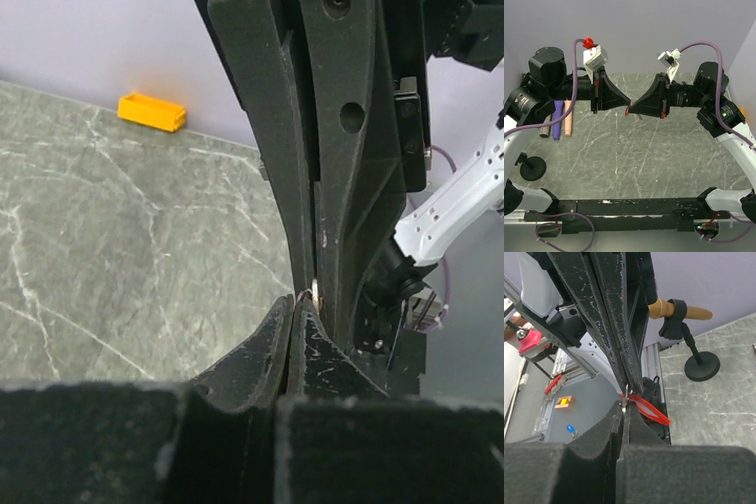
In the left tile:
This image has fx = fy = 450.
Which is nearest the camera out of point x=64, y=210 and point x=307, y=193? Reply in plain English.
In the comparison between point x=64, y=210 and point x=307, y=193, the closer to the camera is point x=307, y=193.

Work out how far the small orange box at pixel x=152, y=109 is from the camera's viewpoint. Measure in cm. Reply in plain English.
As far as I can tell, the small orange box at pixel x=152, y=109 is 82.2 cm from the camera.

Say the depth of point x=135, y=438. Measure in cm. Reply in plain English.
As far as I can tell, point x=135, y=438 is 3.4 cm from the camera.

